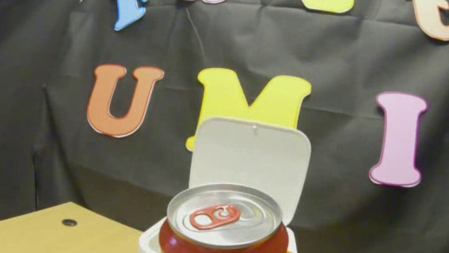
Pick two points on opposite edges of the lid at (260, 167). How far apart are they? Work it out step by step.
Actual size ≈ 19.5 cm
Edges: (194, 149), (304, 180)
Apparent size = √((304 - 194)² + (180 - 149)²) = 114 px
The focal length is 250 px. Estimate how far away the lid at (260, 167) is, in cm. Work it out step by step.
Distance from the camera = focal length · actual size / apparent size = 250 · 19.5 / 114 = 42.8 cm
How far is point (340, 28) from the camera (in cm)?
67.9
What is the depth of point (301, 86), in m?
0.709
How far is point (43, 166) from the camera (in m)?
0.920
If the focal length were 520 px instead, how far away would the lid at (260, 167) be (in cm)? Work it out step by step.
Distance from the camera = focal length · actual size / apparent size = 520 · 19.5 / 114 = 88.9 cm
